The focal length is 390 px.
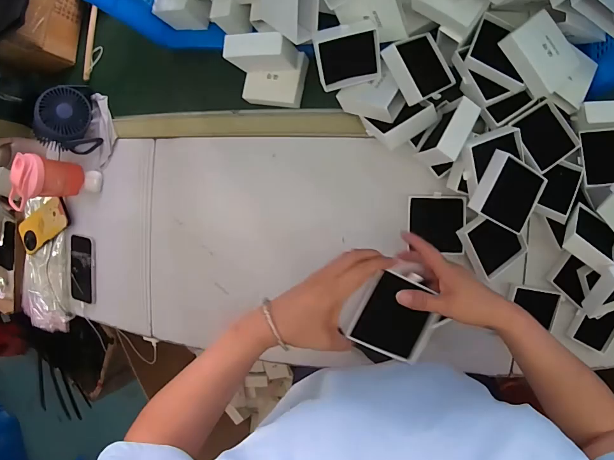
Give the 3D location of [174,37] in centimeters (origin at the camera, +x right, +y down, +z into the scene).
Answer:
(-25.0, -35.0, 63.0)

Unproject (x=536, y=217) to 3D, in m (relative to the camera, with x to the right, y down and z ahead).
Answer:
(0.365, -0.012, 0.547)

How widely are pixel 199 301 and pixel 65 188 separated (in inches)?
14.86

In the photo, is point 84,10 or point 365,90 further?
point 84,10

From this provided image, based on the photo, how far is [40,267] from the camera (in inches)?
29.47

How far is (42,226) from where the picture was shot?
28.87 inches

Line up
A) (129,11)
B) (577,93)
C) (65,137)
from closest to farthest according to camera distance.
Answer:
(577,93) → (129,11) → (65,137)

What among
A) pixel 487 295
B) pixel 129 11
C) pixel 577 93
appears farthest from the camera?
pixel 129 11

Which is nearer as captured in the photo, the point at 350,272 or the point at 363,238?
the point at 350,272

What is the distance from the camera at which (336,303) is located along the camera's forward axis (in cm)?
39.5

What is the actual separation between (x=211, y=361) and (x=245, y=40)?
430 mm

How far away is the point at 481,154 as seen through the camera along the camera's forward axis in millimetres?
472

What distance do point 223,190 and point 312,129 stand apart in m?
0.183

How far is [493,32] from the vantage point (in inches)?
17.80

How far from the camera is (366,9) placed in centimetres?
47.3

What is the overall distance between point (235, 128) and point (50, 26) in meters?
0.516

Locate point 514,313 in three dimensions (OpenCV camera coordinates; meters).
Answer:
(0.219, 0.094, 0.370)

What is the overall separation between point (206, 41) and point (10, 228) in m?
0.648

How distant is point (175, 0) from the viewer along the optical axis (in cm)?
54.6

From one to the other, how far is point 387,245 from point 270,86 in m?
0.319

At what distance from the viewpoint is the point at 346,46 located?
1.618ft

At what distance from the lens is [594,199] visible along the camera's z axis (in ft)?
1.574
